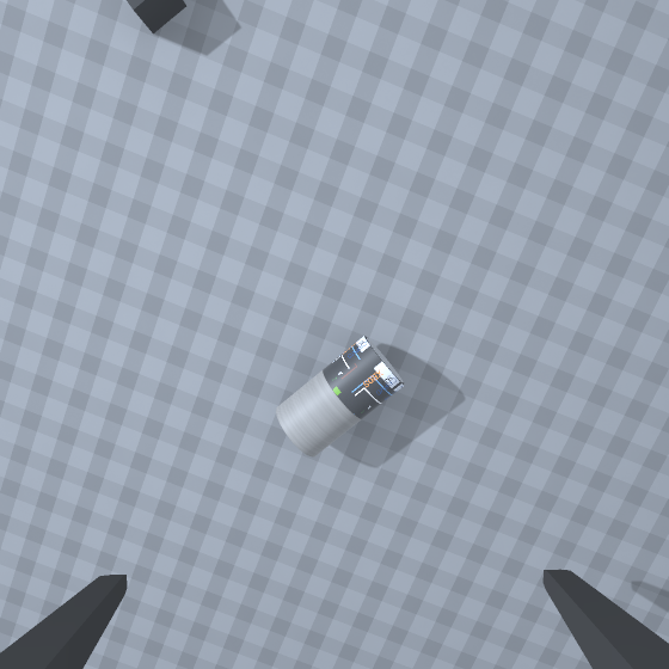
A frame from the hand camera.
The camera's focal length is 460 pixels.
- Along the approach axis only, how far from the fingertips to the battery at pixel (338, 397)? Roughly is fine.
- 12 centimetres
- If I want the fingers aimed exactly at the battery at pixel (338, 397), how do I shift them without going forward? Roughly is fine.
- right 0 centimetres, up 1 centimetre
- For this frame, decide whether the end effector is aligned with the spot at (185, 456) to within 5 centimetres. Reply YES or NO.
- NO
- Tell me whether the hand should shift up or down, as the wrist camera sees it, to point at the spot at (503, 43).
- up
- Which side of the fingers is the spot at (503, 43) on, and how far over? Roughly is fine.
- right 9 centimetres
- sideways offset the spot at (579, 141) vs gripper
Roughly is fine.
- right 13 centimetres
